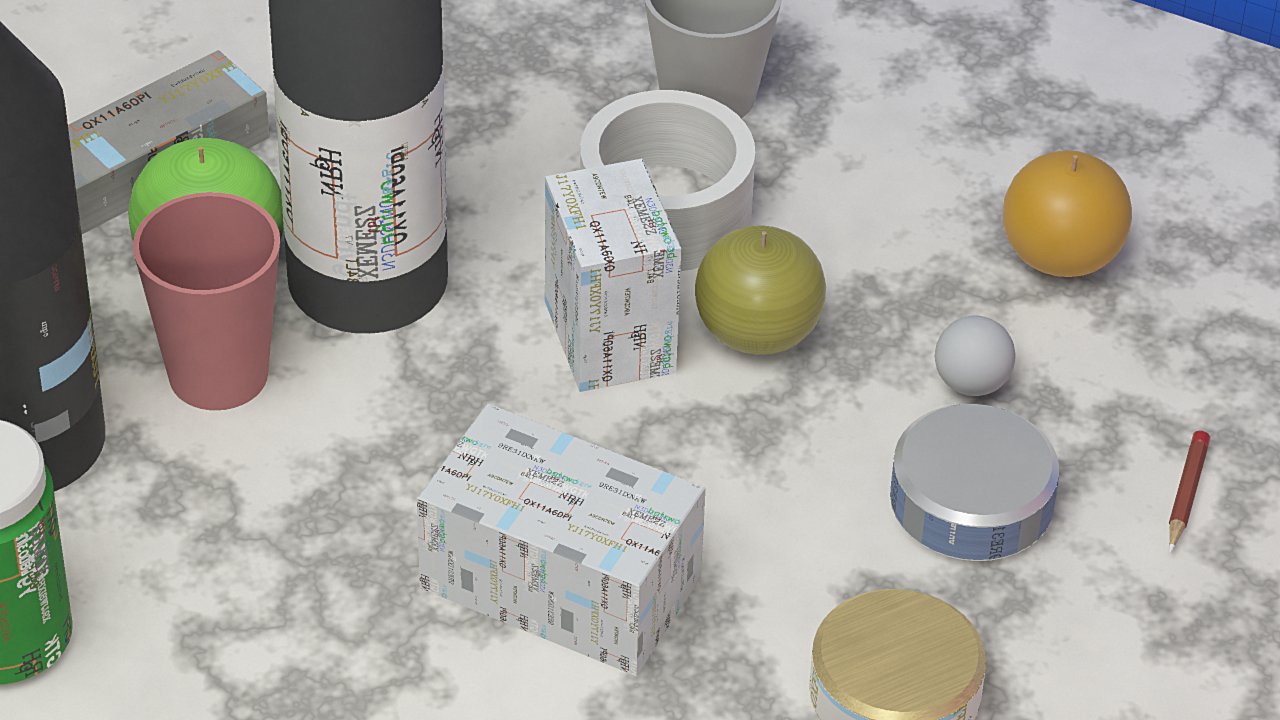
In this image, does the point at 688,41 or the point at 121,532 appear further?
the point at 688,41

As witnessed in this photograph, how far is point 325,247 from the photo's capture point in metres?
1.93

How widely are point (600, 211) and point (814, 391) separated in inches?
6.08

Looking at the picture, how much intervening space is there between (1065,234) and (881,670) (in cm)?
31.5

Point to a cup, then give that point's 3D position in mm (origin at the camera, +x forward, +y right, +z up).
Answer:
(211, 294), at (1848, -218, 33)

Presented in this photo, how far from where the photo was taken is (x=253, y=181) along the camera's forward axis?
194.8cm

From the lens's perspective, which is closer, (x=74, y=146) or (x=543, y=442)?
(x=543, y=442)

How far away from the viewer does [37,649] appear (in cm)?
178.0

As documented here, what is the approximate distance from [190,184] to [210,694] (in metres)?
0.30

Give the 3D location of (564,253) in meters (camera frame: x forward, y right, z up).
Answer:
(1.908, -0.040, 0.056)

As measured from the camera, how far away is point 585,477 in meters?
1.80

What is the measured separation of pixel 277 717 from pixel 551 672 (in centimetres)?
13.7

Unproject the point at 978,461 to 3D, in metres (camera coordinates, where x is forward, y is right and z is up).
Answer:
(1.865, 0.173, -0.052)

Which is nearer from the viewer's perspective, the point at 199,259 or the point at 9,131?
the point at 9,131

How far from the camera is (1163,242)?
6.660 feet

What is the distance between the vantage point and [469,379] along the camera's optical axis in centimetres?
194.5

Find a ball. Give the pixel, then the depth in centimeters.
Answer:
[975,355], 191.4 centimeters

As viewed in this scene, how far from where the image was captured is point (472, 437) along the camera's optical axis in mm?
1821

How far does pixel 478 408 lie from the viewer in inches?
76.02
